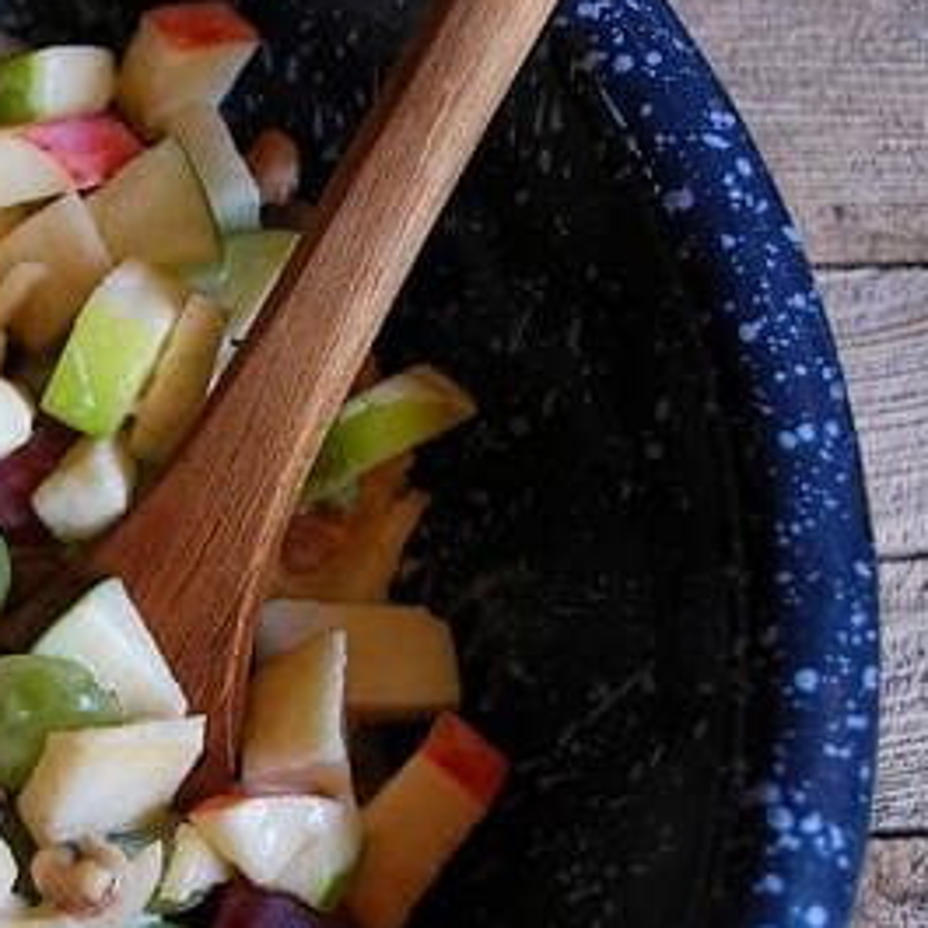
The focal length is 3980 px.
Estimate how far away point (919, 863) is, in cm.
49.8
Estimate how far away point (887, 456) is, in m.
0.522
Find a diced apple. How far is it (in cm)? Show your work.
Pixel: (421, 824)
Endpoints: (362, 926), (474, 730)
Size in the image = √((474 - 362)² + (926 - 730)²) = 226 px
Physical size ≈ 2.6 cm
Depth = focal length × physical size / size in the image = 3980 × 2.6 / 226 = 45.8 cm
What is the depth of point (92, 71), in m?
0.497
